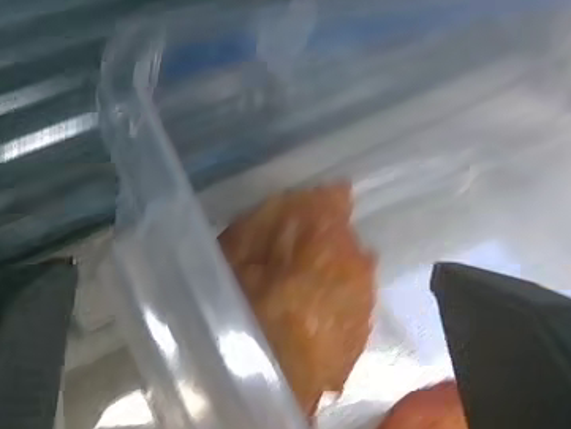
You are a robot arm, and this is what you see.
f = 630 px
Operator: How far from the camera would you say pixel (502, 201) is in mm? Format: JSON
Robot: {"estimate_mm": 225}
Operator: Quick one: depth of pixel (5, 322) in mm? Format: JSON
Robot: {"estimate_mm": 69}
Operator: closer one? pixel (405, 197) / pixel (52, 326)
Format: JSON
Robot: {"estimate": "pixel (52, 326)"}
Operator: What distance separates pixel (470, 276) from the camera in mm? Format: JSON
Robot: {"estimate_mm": 93}
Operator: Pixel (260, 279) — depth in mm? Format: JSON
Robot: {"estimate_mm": 156}
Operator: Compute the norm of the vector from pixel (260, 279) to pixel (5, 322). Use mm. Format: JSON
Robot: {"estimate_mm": 91}
